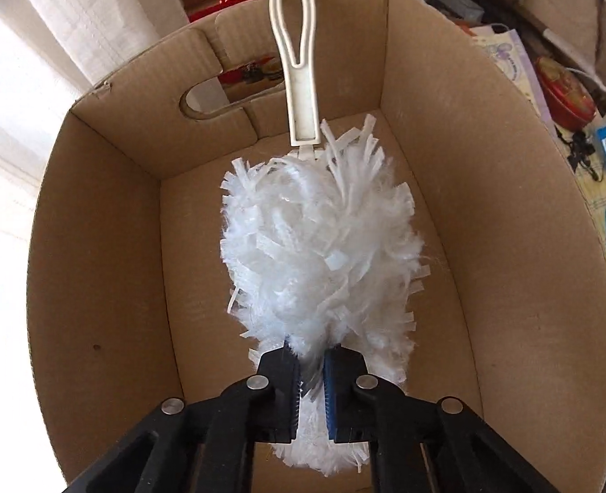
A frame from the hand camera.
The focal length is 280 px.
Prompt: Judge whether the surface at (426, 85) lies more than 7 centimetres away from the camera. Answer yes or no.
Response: Yes.

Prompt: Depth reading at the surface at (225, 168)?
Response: It's roughly 26 centimetres from the lens.

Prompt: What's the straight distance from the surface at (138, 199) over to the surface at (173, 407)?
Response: Close to 22 centimetres.

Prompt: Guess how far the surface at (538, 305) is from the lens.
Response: Its depth is about 9 centimetres.

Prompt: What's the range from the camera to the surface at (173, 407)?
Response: Estimated at 6 centimetres.

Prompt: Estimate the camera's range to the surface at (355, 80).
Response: About 21 centimetres from the camera.

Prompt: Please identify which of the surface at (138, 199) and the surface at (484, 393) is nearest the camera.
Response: That's the surface at (484, 393).

